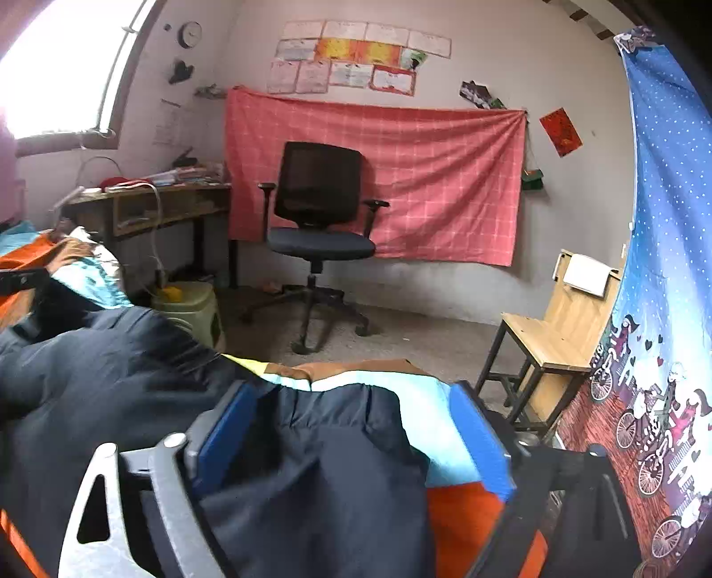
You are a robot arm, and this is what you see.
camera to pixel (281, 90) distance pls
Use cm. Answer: 131
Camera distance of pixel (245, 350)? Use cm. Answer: 122
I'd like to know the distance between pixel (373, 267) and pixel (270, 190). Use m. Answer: 0.86
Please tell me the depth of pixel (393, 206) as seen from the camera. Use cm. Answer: 157
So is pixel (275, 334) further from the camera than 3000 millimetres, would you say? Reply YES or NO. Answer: NO
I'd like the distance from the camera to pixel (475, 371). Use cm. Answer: 132
